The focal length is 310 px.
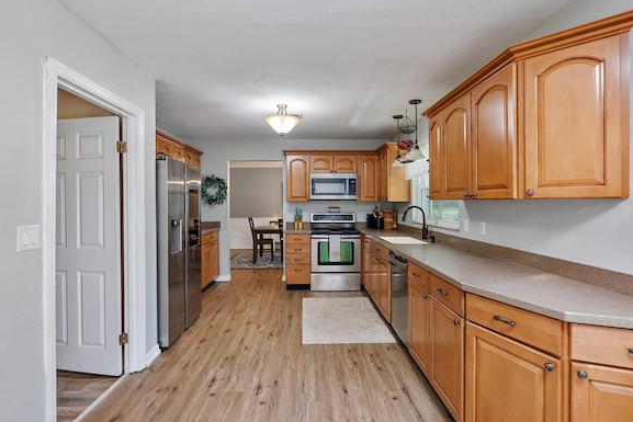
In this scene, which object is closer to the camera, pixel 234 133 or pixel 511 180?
pixel 511 180

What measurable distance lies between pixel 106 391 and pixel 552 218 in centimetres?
316

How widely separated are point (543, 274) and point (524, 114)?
94 cm

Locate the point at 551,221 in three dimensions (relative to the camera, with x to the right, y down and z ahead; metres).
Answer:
(1.40, 0.06, 1.85)

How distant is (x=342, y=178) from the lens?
5.01 m

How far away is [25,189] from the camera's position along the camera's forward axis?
4.74 ft

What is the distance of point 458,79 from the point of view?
2721 millimetres

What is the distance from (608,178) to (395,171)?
3.13m

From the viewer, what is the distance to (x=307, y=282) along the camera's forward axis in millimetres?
4713

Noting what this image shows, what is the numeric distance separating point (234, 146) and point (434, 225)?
3.48 m

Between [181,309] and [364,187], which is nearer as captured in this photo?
[181,309]

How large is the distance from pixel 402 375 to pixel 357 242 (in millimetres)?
2365

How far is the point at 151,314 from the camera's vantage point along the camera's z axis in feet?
8.80

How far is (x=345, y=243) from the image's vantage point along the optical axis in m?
4.67

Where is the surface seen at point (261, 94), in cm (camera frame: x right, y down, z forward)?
(-55, -116, 304)

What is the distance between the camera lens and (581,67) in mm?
1469

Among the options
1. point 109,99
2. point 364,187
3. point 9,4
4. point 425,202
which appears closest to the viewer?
point 9,4

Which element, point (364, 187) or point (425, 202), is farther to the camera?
point (364, 187)

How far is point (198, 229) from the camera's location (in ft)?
11.4

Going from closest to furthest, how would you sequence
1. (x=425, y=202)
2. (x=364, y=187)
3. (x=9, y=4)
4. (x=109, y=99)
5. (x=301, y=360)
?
1. (x=9, y=4)
2. (x=109, y=99)
3. (x=301, y=360)
4. (x=425, y=202)
5. (x=364, y=187)

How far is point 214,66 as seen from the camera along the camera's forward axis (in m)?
2.41

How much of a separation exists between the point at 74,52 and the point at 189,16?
693 millimetres

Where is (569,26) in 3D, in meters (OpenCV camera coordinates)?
(1.42, -1.03, 1.71)
